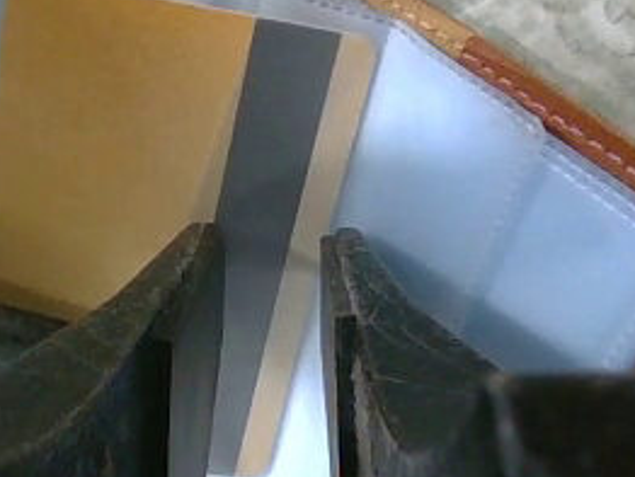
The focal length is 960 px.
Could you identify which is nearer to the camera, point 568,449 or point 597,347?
point 568,449

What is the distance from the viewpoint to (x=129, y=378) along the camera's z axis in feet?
0.291

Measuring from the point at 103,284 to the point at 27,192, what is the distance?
20mm

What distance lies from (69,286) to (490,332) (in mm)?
67

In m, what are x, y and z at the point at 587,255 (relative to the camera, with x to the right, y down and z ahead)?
(0.036, 0.002, 0.129)

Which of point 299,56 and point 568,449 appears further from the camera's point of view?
point 299,56

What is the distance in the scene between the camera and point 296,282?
15.8 centimetres

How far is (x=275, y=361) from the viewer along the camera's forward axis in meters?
0.166

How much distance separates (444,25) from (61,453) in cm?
9.3

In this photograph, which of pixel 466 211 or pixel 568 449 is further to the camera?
pixel 466 211

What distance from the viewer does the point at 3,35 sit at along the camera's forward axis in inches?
5.21

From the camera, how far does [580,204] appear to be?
12.7cm

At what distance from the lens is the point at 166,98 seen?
140 millimetres

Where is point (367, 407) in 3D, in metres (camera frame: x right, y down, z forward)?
(0.004, 0.014, 0.080)

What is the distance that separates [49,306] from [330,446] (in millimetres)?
52

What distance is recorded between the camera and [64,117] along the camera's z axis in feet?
0.458

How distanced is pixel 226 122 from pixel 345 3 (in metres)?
0.025

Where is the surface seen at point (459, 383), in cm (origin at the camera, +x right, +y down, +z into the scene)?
(1.2, 1.3, 8.5)

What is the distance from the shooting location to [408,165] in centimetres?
14.0

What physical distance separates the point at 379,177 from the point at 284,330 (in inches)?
1.35

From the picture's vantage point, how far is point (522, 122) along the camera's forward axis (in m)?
0.129
